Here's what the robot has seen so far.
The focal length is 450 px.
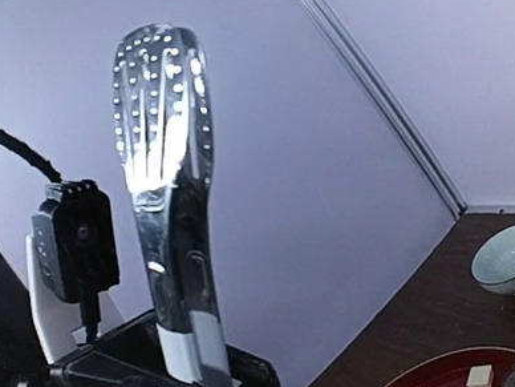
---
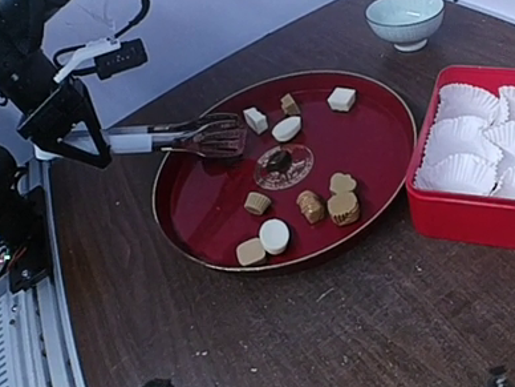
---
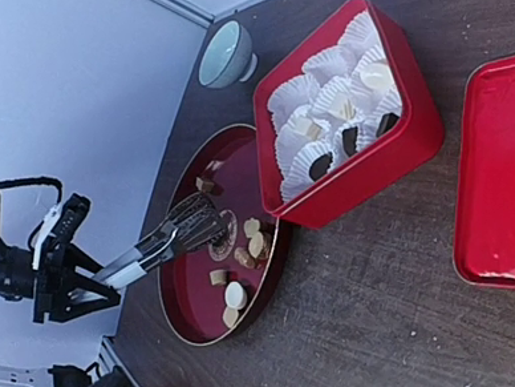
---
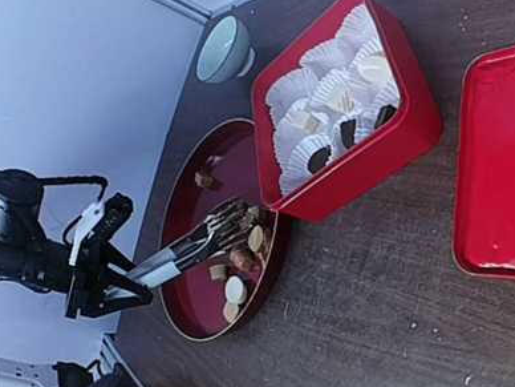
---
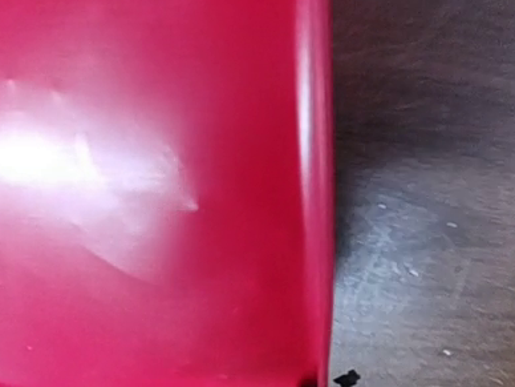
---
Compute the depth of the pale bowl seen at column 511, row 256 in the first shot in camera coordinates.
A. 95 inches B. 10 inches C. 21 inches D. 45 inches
C. 21 inches
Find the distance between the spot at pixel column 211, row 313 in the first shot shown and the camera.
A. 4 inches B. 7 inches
B. 7 inches
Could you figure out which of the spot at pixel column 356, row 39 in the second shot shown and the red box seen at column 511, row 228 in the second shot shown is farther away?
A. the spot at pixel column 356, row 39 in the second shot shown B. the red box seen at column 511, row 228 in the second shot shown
A. the spot at pixel column 356, row 39 in the second shot shown
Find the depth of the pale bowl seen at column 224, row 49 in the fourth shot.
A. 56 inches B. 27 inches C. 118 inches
B. 27 inches
